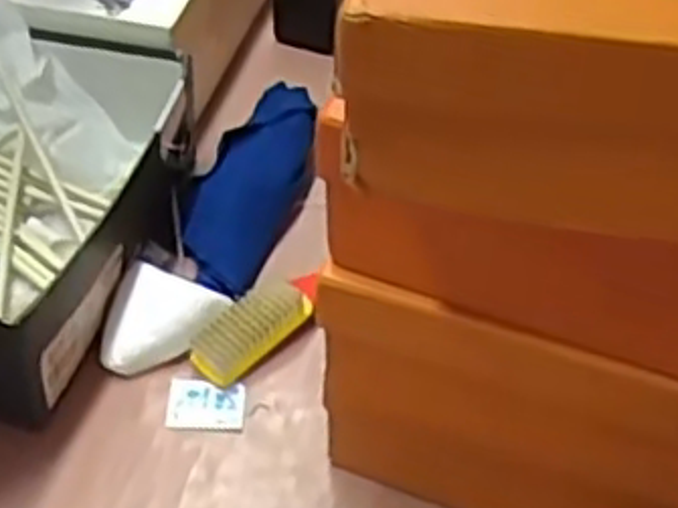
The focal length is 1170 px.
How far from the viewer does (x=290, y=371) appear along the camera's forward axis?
0.711 meters

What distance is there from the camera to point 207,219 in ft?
2.543

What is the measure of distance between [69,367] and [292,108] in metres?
0.231

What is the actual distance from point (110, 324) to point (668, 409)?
35.0 cm

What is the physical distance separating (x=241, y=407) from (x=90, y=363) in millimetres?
96

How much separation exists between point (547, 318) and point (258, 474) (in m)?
0.238

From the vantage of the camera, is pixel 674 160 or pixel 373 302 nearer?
pixel 674 160

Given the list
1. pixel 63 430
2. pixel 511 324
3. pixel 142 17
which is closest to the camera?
pixel 511 324

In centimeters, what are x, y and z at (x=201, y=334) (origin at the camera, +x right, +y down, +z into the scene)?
(-8.3, 4.9, 70.2)

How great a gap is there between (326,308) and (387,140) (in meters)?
0.156

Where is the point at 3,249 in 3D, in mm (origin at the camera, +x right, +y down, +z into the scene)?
(-214, -3, 729)

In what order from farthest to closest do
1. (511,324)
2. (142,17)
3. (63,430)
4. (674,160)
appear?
(142,17) → (63,430) → (511,324) → (674,160)

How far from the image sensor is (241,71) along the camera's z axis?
931 mm

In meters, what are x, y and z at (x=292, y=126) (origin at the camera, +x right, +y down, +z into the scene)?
(-0.031, -0.084, 0.772)

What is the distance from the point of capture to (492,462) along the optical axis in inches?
22.47

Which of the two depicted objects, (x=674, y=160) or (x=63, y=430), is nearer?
(x=674, y=160)

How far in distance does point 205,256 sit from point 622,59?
456 mm

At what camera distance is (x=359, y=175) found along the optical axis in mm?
419

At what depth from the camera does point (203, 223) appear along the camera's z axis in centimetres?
77.5

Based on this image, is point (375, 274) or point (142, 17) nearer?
point (375, 274)

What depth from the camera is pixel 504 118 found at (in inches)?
14.70

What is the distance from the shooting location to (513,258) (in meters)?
0.472

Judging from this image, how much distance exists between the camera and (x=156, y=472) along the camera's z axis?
2.152ft
